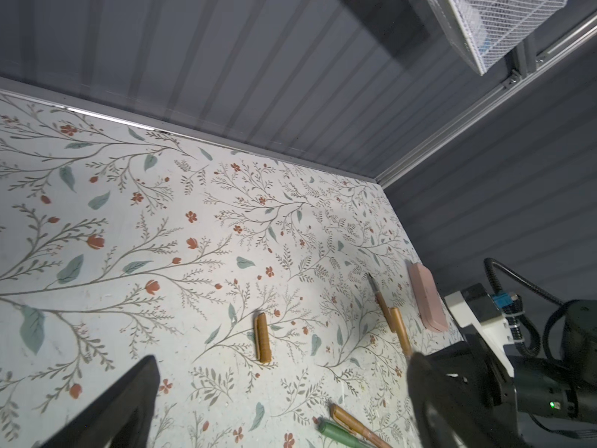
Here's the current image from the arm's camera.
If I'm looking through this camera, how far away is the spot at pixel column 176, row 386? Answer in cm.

The spot at pixel column 176, row 386 sits about 24.4 cm away.

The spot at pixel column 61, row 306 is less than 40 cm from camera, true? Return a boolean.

True

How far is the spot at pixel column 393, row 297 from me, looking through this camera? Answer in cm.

I'd estimate 60.0 cm.

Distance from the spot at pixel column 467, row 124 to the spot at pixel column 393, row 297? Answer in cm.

About 54.5 cm, straight-line.

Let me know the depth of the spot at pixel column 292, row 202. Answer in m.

Around 0.521 m.

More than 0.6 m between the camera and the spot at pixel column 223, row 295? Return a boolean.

False

